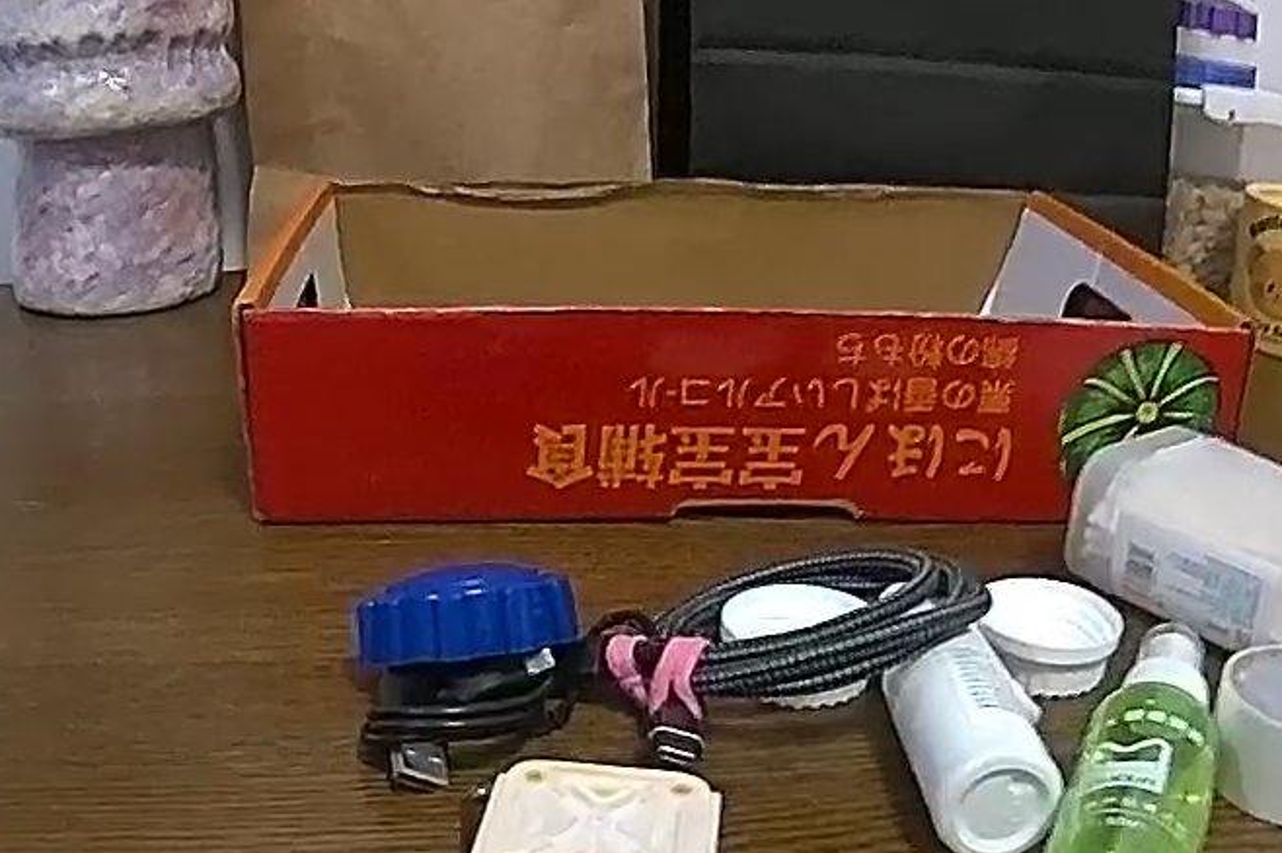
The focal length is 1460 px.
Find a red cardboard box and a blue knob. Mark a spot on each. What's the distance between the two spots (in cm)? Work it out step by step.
Red cardboard box: at (677, 341), depth ≈ 43.1 cm
Blue knob: at (451, 614), depth ≈ 33.9 cm
Difference in the image plane ≈ 10.4 cm
Depth difference = 43.1 − 33.9 = 9.2 cm
Straight-line distance = √(difference in the image plane² + depth difference²) = √(10.4² + 9.2²) = 13.9 cm
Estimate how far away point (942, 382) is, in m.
0.436
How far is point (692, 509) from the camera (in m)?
0.466
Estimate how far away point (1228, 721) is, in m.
0.309
